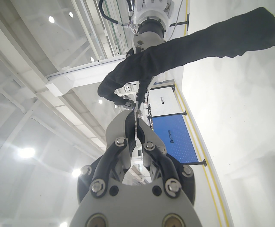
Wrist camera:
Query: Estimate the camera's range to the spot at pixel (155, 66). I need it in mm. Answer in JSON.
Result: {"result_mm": 130}
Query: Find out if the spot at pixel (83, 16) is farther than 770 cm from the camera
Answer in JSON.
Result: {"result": false}
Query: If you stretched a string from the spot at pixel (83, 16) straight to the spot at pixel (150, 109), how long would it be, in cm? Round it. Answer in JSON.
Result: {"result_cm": 462}
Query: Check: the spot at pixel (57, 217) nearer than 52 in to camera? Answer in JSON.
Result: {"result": false}
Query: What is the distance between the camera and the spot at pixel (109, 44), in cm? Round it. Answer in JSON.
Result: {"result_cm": 503}
